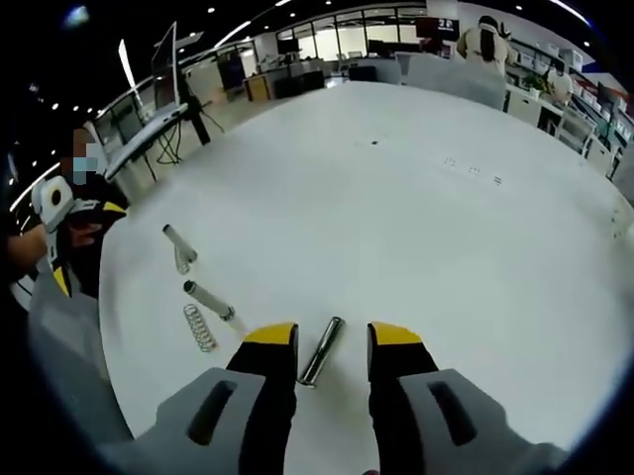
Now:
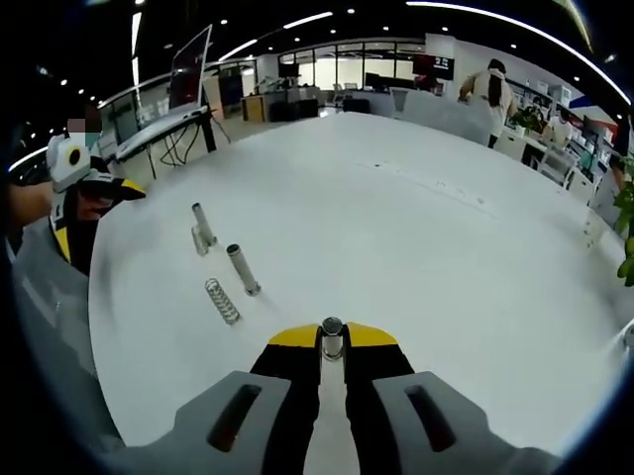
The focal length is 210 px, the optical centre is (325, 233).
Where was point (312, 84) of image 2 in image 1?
[315, 56]
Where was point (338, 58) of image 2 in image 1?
[338, 29]
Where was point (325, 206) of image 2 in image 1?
[308, 204]
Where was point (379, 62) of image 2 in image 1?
[382, 29]
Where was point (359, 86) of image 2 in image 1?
[363, 54]
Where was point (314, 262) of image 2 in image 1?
[288, 281]
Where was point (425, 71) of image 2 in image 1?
[430, 34]
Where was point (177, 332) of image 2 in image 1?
[167, 356]
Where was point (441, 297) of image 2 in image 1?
[436, 326]
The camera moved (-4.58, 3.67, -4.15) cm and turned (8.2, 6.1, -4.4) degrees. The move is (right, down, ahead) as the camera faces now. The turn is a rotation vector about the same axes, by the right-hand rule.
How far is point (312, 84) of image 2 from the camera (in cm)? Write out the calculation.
Same point in image 1: (315, 56)
Lens distortion: too large to triangulate
Estimated depth ≈ 472.8 cm
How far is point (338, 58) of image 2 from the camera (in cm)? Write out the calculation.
Same point in image 1: (338, 29)
Lens distortion: too large to triangulate
Estimated depth ≈ 431.7 cm
